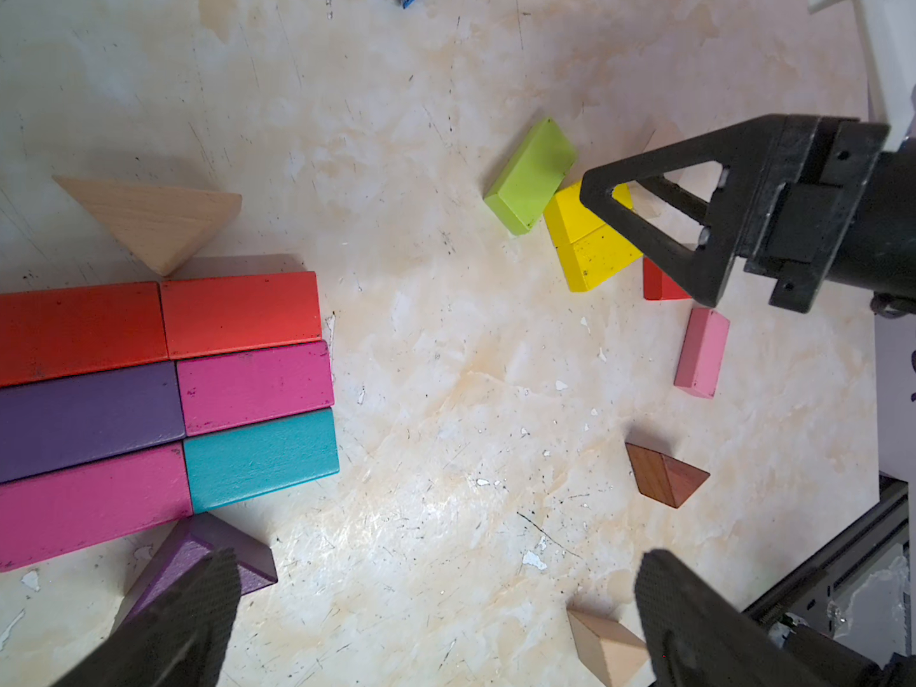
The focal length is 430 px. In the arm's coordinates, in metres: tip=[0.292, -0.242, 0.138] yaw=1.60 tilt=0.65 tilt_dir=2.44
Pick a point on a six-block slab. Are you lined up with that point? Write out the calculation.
Six-block slab: pixel (148, 400)
Going straight down, the gripper lands at: (322, 455)
Offset right in the image ≈ -0.066 m
Offset up in the image ≈ 0.028 m
Image right, in the arm's axes = (cos(yaw), sin(yaw)) = (cos(1.60), sin(1.60)) = (-0.029, 1.000)
Image up, in the arm's axes = (-sin(yaw), cos(yaw)) = (-1.000, -0.029)
Move = offset right · image right + offset up · image up = -0.066 · (-0.029, 1.000) + 0.028 · (-1.000, -0.029) = (-0.026, -0.067) m
New position = tip + move = (0.292, -0.242) + (-0.026, -0.067) = (0.266, -0.309) m
Length of the move = √((-0.026)² + (-0.067)²) = 0.072 m
Lined up (within 0.02 m)? 0.072 ≥ 0.02, so no
